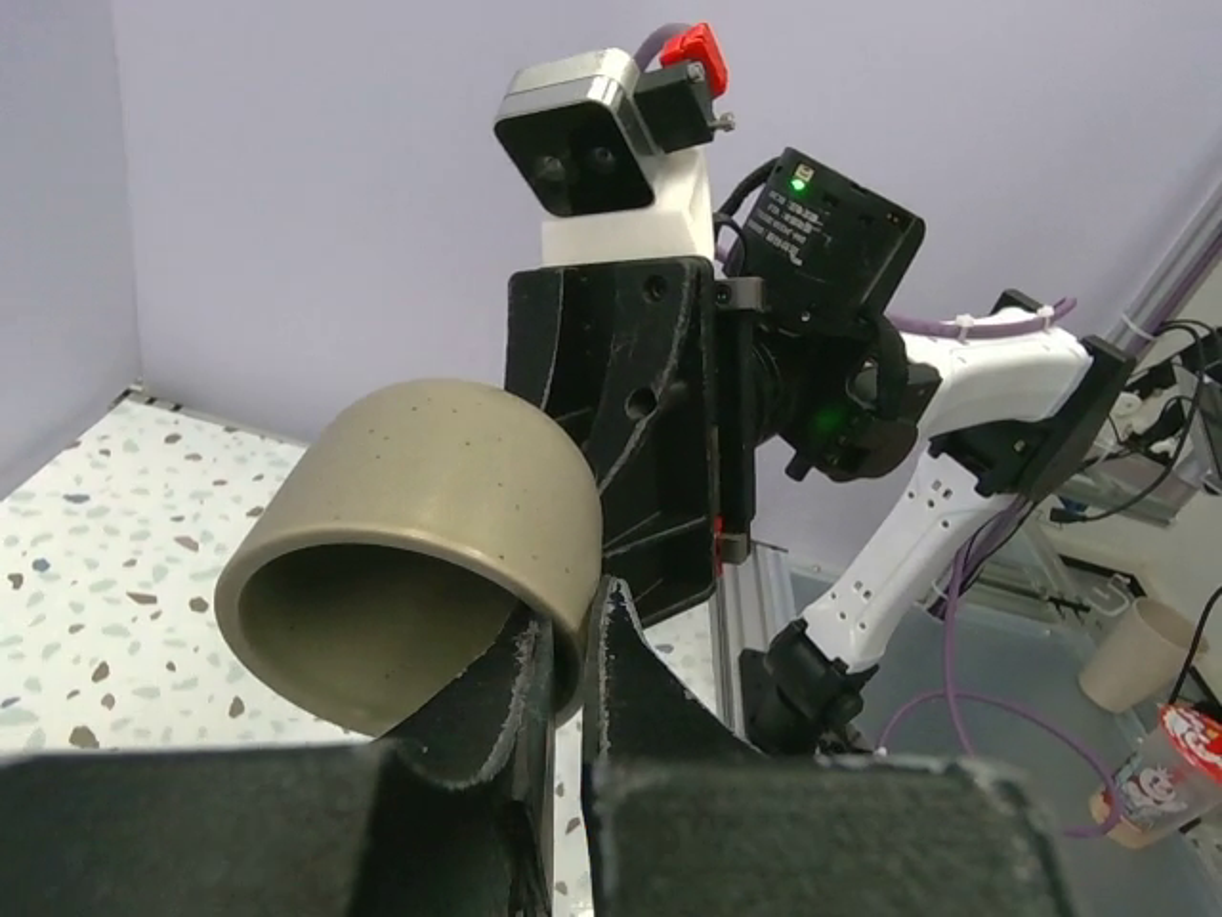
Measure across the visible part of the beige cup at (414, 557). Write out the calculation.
Physical size: about 6.1 cm
Opposite edges: (231, 557), (600, 557)
Apparent size = 600 - 231 = 369 px
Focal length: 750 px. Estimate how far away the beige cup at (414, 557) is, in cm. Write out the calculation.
Depth = focal length * physical size / apparent size = 750 * 6.1 / 369 = 12.4 cm
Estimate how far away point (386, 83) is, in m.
0.705
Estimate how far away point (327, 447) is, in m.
0.133
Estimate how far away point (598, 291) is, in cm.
22.7
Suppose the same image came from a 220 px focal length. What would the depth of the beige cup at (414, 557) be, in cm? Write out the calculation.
Depth = focal length * physical size / apparent size = 220 * 6.1 / 369 = 3.6 cm
